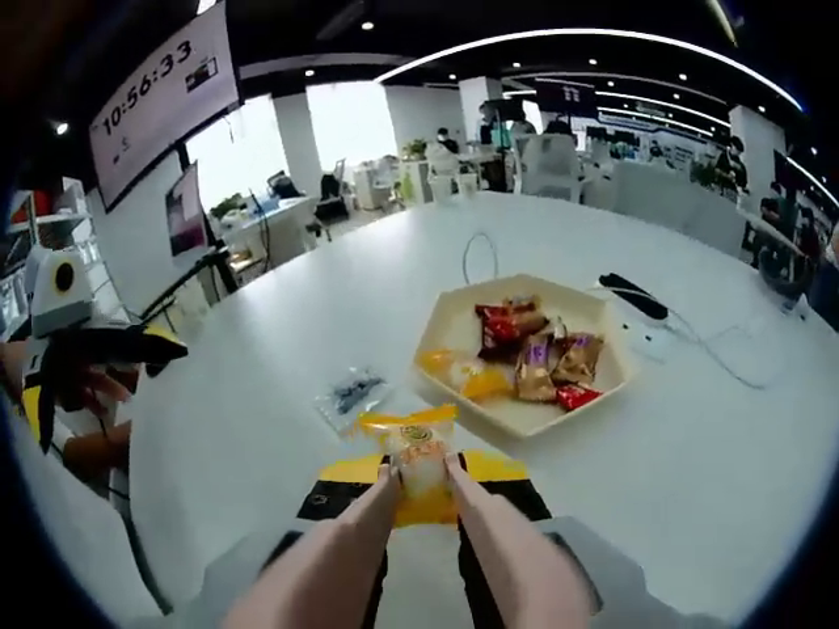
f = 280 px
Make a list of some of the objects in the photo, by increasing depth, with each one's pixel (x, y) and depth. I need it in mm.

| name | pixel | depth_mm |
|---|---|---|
| clear plastic packet | [418, 443] | 117 |
| red wrapped snack | [570, 397] | 188 |
| brown wrapped snack | [534, 383] | 213 |
| clear plastic packet | [472, 378] | 218 |
| brown wrapped snack | [581, 351] | 221 |
| clear plastic packet | [358, 392] | 247 |
| red wrapped snack | [504, 329] | 252 |
| red wrapped snack | [496, 346] | 256 |
| beige hexagonal tray | [452, 323] | 313 |
| white office chair | [548, 165] | 1627 |
| green potted plant | [234, 202] | 2011 |
| black monitor | [505, 109] | 2699 |
| white office chair | [442, 161] | 2955 |
| green potted plant | [414, 150] | 3504 |

